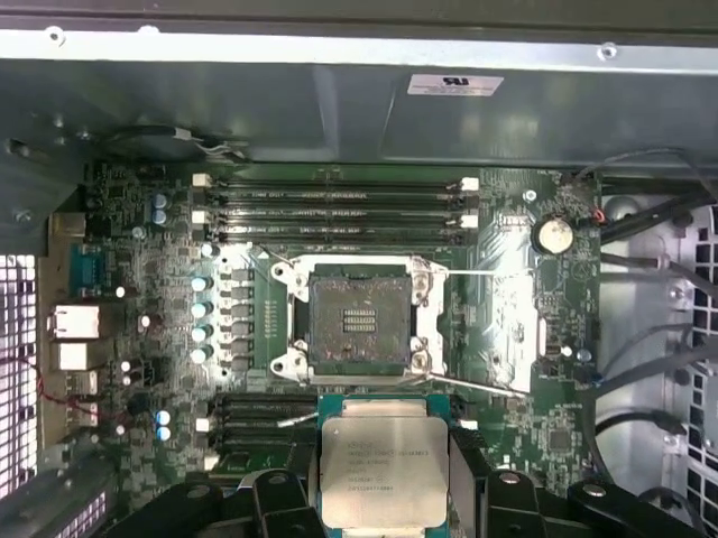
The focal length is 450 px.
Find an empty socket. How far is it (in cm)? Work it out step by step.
Position in the image: (359, 318)
Edges: (310, 319), (410, 319)
Size in the image = 410 - 310 = 100 px
Physical size: about 5.8 cm
Depth = focal length * physical size / size in the image = 450 * 5.8 / 100 = 26.1 cm
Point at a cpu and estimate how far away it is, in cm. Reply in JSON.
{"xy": [381, 465], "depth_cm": 15.0}
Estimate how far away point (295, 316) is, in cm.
26.0
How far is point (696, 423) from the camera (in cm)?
27.1
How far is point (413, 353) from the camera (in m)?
0.259
